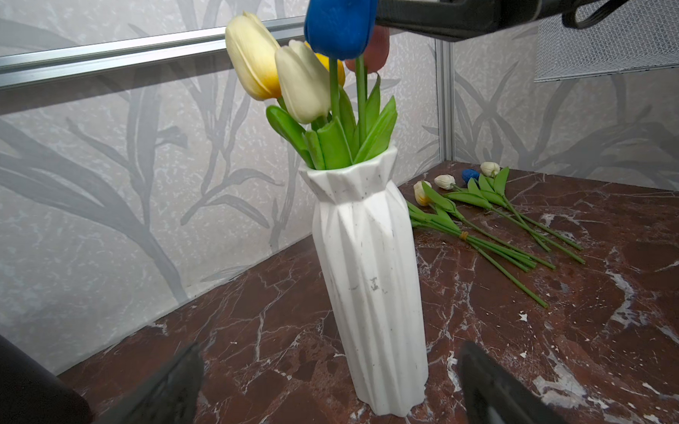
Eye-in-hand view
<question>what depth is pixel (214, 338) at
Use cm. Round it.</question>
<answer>About 39 centimetres.</answer>
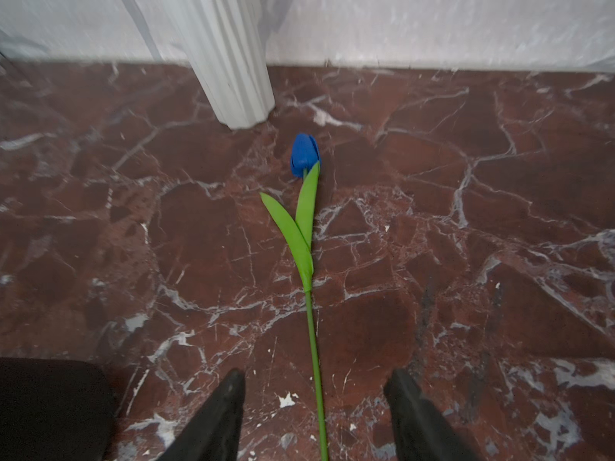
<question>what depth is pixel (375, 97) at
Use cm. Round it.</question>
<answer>About 34 centimetres.</answer>
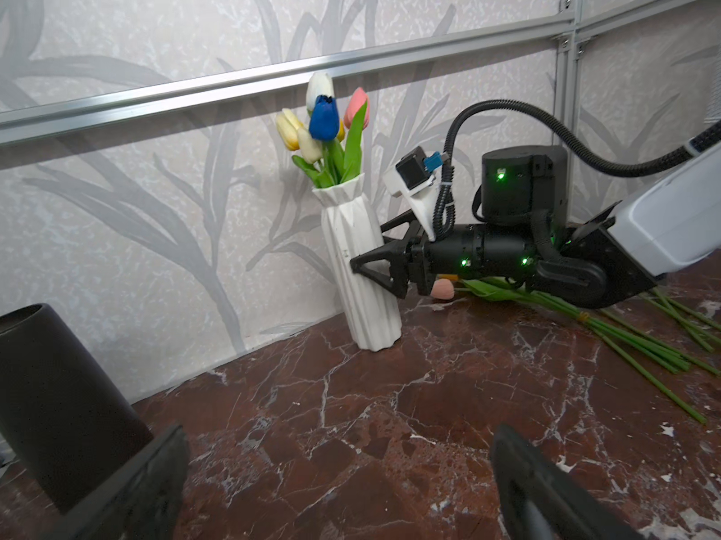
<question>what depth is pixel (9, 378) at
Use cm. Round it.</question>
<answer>About 25 centimetres.</answer>
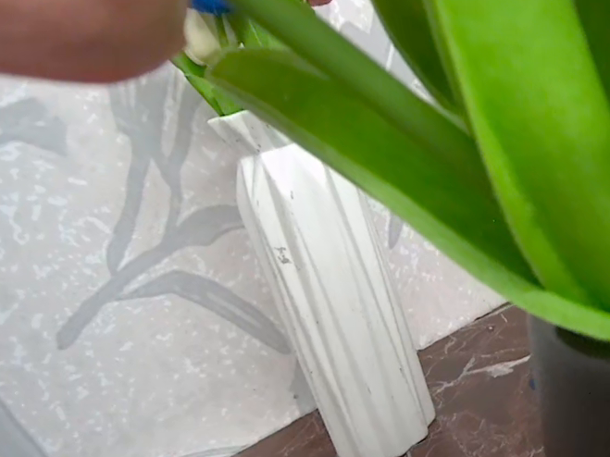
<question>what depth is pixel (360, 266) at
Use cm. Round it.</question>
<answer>About 43 centimetres.</answer>
